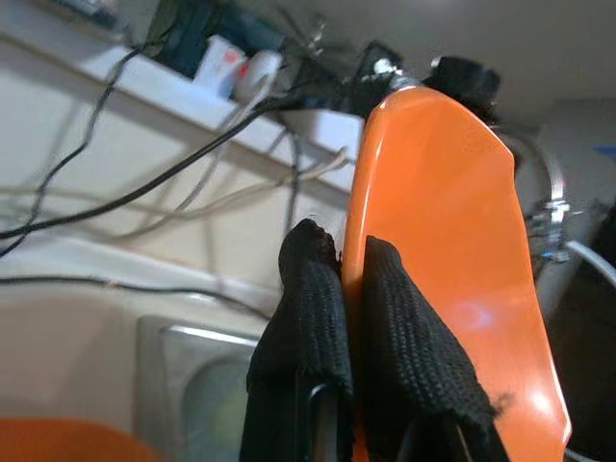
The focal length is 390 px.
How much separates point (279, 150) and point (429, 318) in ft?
1.251

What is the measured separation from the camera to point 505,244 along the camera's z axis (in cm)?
18.7

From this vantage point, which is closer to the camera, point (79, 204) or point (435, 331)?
point (435, 331)

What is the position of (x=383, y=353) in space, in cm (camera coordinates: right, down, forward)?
(1.2, 2.0, 6.3)

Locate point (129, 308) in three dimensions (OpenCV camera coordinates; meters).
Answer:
(-0.184, 0.079, 0.385)

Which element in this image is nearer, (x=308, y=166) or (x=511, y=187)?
(x=511, y=187)

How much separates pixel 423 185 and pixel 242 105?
0.301 meters

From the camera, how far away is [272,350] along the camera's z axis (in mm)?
63

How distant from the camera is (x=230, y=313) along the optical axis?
0.470m

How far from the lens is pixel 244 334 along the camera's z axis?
433 millimetres

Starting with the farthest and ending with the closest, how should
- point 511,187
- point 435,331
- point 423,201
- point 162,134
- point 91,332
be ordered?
point 162,134, point 91,332, point 511,187, point 423,201, point 435,331

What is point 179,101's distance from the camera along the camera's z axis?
37.2 cm

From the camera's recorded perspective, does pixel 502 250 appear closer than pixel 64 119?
Yes

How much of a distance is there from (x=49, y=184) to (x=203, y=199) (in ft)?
0.491

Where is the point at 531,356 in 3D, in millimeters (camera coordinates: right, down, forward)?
(106, 61, 183)

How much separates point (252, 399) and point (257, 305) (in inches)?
17.73

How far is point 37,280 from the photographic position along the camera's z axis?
35.6 cm

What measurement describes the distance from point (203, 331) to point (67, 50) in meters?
0.288

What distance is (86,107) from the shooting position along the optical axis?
362mm

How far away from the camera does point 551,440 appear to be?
165mm

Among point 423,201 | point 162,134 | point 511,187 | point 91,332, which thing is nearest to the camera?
point 423,201

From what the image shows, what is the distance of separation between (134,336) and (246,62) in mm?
312

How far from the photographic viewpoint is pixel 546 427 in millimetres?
168
